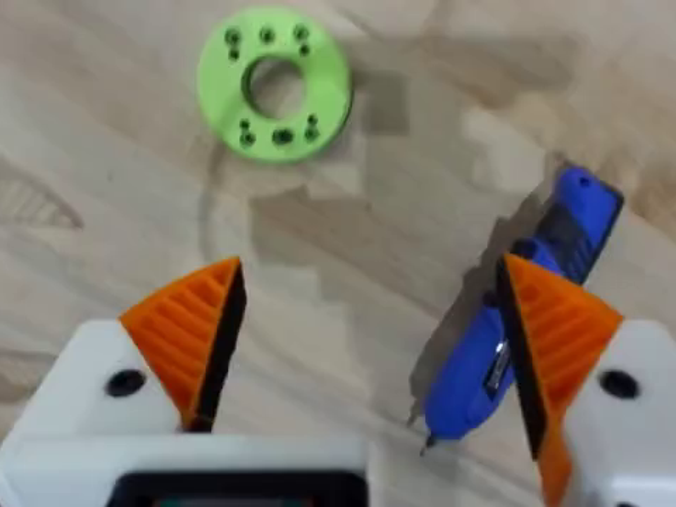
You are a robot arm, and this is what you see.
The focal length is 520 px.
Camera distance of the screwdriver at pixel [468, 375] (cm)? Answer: 33.4 centimeters
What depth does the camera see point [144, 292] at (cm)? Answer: 35.7 centimeters
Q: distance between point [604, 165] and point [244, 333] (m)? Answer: 0.270 meters
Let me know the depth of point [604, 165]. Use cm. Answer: 33.3 centimeters
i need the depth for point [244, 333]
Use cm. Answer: 36.8 centimeters
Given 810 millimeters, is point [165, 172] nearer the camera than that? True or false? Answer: true
